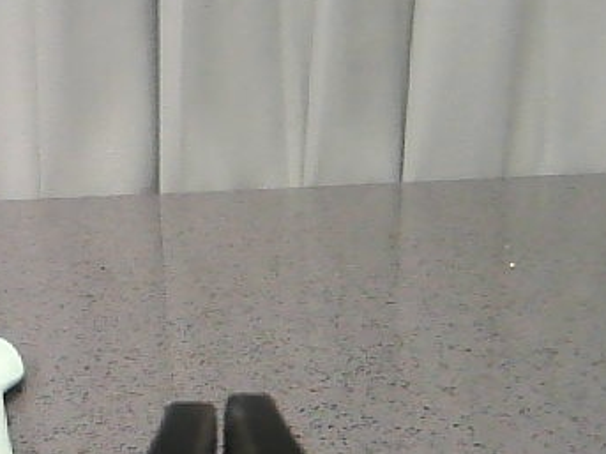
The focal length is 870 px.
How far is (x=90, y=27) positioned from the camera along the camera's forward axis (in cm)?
72.9

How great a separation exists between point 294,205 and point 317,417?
1.170ft

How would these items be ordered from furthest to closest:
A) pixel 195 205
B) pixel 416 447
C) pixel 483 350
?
pixel 195 205, pixel 483 350, pixel 416 447

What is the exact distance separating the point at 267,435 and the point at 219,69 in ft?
2.240

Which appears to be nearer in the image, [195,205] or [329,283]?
[329,283]

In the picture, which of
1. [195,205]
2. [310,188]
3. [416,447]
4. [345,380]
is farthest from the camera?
[310,188]

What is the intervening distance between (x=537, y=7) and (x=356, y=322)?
0.449 m

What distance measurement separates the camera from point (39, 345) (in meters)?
0.464

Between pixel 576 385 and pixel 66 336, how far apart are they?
264 millimetres

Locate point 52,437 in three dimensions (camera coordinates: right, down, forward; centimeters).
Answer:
(-10.9, 9.2, 37.4)

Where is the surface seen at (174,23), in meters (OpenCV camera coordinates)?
(-0.108, -0.171, 0.733)

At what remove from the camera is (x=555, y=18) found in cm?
83.7

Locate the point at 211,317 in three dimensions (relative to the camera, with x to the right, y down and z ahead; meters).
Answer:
(-0.054, 0.053, 0.510)

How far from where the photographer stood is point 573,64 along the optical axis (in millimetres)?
851

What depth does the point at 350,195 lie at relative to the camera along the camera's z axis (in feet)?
2.550

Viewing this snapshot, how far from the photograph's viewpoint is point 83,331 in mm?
484

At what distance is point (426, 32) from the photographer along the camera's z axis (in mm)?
794

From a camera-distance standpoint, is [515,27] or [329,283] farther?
[515,27]

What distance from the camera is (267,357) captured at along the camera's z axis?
1.504ft

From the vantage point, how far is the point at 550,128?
2.836 ft

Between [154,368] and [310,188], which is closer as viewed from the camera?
[154,368]

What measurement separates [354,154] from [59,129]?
0.880 ft

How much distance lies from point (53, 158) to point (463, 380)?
1.478 ft
